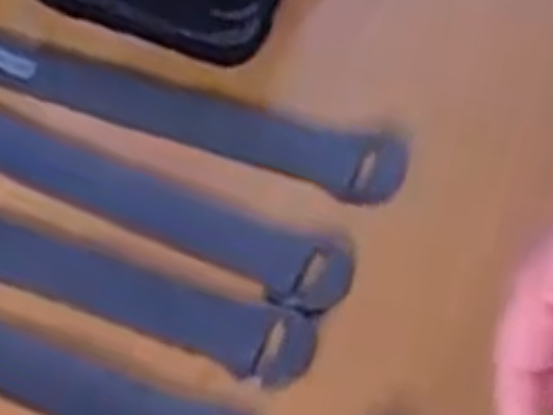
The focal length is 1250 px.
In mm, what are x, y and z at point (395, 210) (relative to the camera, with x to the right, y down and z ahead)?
(39, 1, 412)

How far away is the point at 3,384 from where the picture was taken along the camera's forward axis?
38.2cm

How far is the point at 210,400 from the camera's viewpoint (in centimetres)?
37.3

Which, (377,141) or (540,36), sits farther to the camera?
(540,36)

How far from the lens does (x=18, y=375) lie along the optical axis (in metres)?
0.383

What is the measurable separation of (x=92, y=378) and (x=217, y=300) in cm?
4.5

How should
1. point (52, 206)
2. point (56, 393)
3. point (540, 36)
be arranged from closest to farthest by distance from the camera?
point (56, 393) < point (52, 206) < point (540, 36)

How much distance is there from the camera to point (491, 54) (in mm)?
573

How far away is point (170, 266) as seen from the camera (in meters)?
0.402

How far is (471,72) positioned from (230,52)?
0.173m

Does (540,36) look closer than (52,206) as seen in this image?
No

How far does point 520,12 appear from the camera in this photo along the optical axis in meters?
0.552

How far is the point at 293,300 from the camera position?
0.390m

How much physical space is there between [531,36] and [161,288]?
0.245 m

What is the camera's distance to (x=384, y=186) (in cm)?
41.7

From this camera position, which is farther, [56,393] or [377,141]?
[377,141]

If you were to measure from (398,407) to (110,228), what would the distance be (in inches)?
4.46

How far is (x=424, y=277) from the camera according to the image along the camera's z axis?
1.321ft

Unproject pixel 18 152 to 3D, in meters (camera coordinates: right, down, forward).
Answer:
(-0.088, -0.019, 0.432)

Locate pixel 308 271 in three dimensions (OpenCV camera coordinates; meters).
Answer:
(0.010, 0.020, 0.395)

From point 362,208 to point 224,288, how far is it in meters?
0.053

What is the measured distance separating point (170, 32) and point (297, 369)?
140 millimetres

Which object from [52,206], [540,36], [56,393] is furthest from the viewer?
[540,36]
